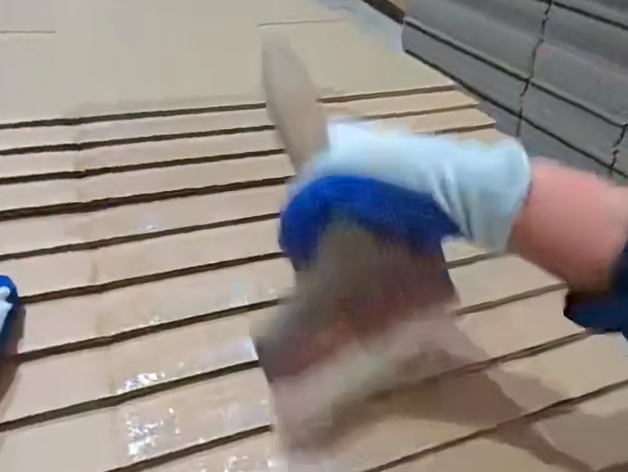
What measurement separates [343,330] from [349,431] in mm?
65

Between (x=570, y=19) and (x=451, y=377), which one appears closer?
(x=451, y=377)

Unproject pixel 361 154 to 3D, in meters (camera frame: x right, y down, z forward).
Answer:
(0.024, -0.041, 0.295)

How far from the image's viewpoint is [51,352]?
0.35 meters

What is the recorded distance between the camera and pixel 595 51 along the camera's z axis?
3.486 ft

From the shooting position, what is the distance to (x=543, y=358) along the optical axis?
15.24 inches

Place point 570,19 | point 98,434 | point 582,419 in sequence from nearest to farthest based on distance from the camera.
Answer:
point 98,434 → point 582,419 → point 570,19

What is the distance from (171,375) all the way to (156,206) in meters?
0.17

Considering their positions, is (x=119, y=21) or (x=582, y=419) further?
(x=119, y=21)

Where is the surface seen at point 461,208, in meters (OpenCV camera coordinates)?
(0.070, -0.013, 0.279)

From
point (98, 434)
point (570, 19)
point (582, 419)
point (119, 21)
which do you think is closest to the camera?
point (98, 434)

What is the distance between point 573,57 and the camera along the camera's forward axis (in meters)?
1.11

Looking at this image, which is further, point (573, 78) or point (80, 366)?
point (573, 78)

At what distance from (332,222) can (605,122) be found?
0.94 meters

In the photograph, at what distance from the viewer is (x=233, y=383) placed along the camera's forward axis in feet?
1.13

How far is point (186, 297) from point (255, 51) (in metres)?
1.11

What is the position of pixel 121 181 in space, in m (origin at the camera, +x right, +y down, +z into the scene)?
(-0.152, -0.044, 0.461)

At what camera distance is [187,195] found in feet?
1.57

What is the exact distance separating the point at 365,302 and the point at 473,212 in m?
0.08

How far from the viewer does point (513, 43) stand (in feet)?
4.00

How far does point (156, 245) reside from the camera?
0.42 m

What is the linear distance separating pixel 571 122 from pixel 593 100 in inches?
2.31

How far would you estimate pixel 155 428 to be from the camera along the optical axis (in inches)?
12.74
